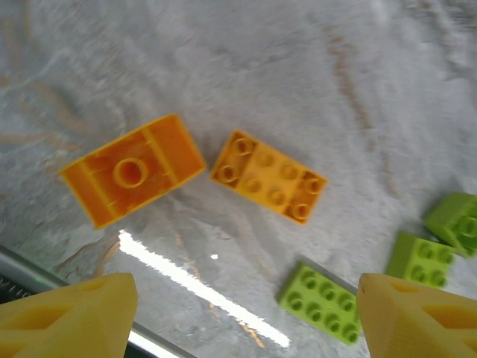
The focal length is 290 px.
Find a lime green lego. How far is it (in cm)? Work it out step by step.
Pixel: (311, 297)
Opposite edges: (312, 325), (337, 285)
Apparent size = √((337 - 312)² + (325 - 285)²) = 47 px
Physical size ≈ 3.1 cm
Distance from the camera = focal length · physical size / apparent size = 290 · 3.1 / 47 = 19.1 cm
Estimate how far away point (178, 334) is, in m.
0.184
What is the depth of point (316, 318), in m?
0.190
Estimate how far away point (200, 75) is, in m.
0.171
